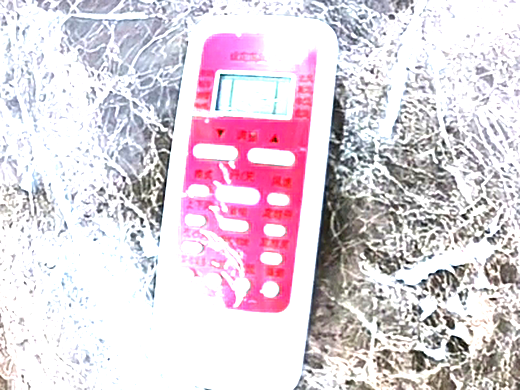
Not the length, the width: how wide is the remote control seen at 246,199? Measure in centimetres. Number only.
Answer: 5
